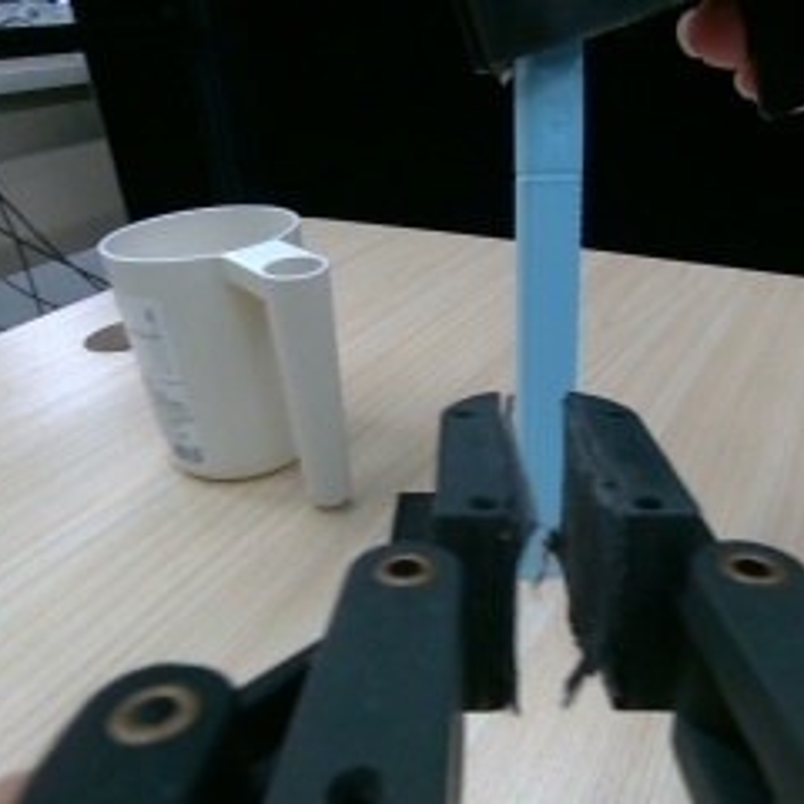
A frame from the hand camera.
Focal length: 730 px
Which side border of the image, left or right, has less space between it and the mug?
Left.
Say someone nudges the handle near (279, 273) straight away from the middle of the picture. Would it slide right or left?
Left.
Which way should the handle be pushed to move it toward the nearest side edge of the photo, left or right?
Left.
